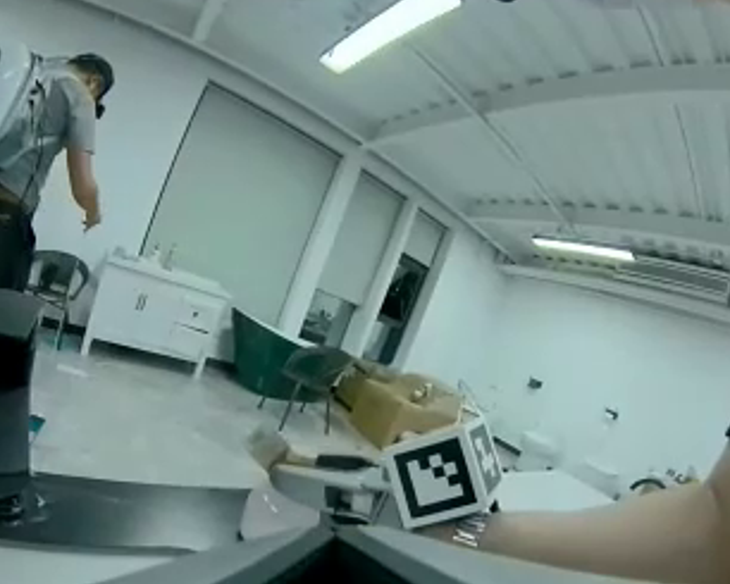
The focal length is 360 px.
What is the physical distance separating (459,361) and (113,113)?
4756mm

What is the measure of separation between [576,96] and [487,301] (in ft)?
10.862

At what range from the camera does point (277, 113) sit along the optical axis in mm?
3328

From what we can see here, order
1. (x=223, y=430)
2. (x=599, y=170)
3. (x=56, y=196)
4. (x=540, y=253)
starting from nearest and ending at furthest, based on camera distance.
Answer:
(x=223, y=430), (x=56, y=196), (x=599, y=170), (x=540, y=253)

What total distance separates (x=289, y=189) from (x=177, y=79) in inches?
57.56

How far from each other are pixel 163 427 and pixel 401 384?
6.878 ft

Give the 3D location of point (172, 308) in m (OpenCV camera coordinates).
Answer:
(-1.469, 0.099, 2.534)

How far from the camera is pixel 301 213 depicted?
3.706m

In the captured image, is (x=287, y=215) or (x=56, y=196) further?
(x=287, y=215)

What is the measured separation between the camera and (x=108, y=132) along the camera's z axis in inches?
97.86

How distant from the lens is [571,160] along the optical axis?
2851mm

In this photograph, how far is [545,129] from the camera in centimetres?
263.2

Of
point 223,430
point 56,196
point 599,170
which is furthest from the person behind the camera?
point 599,170

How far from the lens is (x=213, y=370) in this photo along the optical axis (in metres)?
3.070

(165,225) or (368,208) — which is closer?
(165,225)

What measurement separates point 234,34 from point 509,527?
3.568m

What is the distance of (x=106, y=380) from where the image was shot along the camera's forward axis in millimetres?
1959

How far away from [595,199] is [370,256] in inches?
94.65

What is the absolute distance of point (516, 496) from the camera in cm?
134.4

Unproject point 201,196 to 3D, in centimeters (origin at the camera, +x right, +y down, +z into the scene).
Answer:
(-146.8, -90.8, 308.9)

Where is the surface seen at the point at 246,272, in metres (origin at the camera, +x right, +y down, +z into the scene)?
(-1.162, -0.207, 3.458)

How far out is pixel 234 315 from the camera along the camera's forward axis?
296.4 centimetres

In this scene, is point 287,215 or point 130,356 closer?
point 130,356
